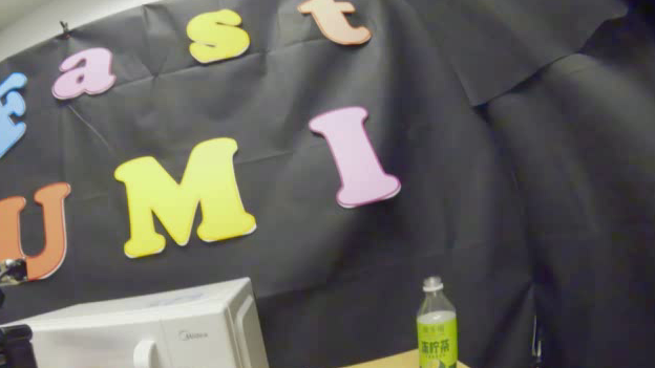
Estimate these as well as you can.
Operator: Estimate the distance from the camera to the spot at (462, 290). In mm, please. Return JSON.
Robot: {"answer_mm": 807}
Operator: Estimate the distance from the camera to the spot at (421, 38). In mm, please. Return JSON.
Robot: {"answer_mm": 1041}
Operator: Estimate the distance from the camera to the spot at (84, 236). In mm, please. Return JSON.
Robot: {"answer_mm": 716}
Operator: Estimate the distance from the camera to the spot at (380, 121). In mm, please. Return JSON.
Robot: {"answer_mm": 919}
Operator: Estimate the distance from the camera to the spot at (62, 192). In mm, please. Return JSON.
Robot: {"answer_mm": 735}
